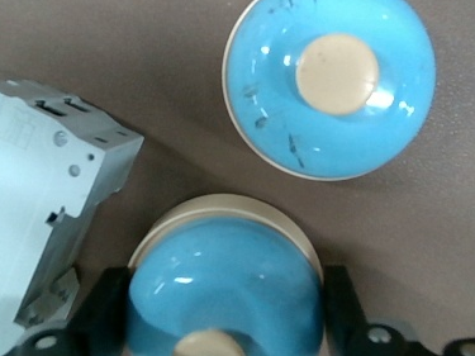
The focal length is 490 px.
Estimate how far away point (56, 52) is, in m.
0.166
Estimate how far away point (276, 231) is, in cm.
14.9
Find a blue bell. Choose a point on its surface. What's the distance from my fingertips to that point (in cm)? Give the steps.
Where the fingertips would meet: pixel (225, 286), depth ≈ 16.4 cm
Blue bell: pixel (224, 299), depth ≈ 12.9 cm
Ahead = object depth - fingertip depth = 12.9 - 16.4 = -3.5 cm
Right of the fingertips ≈ 0.2 cm
Down from the fingertips ≈ -0.9 cm
Total distance = sqrt(ahead^2 + right^2 + down^2) = sqrt((-3.5)^2 + 0.2^2 + (-0.9)^2) = 3.6 cm
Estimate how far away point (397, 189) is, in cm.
16.1
